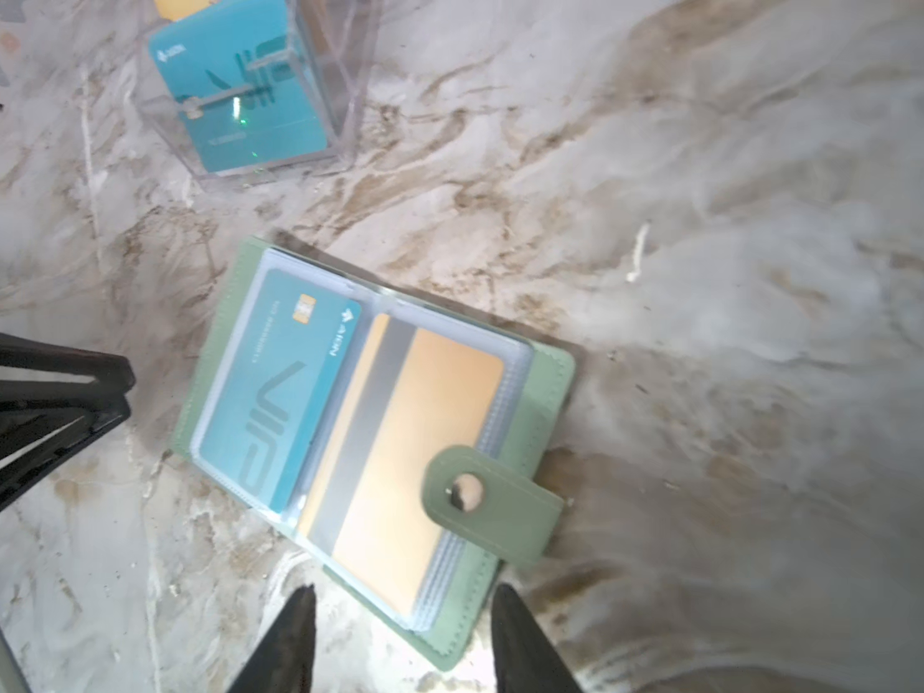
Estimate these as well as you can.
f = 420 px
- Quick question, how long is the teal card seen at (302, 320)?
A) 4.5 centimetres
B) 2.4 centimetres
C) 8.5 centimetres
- C)
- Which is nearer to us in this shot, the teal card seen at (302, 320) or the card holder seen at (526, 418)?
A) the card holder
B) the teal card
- A)
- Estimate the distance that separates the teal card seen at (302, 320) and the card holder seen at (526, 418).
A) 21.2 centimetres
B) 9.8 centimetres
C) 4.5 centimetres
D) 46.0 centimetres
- B)
